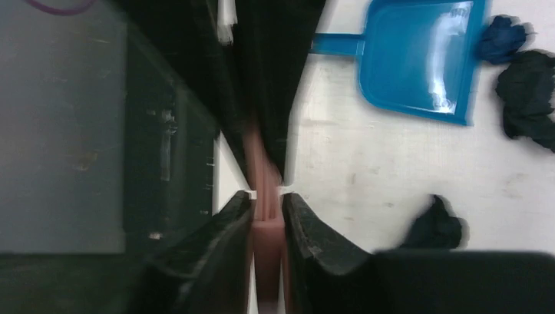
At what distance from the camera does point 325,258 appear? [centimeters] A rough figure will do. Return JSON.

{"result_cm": 7}

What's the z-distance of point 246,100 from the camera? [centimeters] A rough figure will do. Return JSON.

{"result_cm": 9}

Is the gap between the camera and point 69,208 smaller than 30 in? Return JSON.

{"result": true}

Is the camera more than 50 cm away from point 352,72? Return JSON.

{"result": false}

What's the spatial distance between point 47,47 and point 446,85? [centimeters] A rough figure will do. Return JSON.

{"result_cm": 54}

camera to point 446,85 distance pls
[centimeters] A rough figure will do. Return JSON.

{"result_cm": 32}

